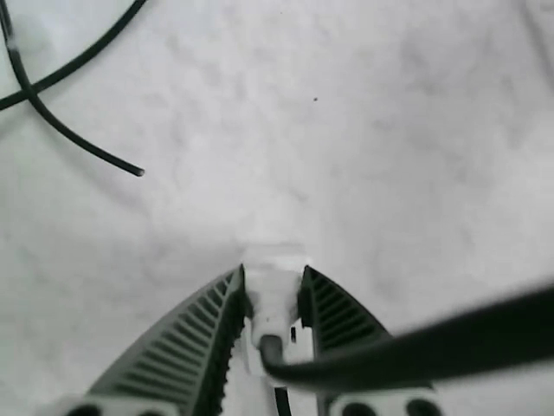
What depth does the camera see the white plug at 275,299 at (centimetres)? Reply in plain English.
Close to 12.1 centimetres.

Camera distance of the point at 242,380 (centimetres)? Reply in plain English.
17.5 centimetres.

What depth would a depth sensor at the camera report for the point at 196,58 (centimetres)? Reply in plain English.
It's 14.8 centimetres away.

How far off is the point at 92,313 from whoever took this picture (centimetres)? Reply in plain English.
The depth is 16.9 centimetres.

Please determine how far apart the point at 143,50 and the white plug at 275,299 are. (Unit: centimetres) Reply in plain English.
I'd say 10.5 centimetres.

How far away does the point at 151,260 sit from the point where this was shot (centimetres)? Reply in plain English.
Somewhere near 16.4 centimetres.

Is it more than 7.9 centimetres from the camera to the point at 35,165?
yep

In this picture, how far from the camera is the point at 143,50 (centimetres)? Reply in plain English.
Maybe 14.9 centimetres.

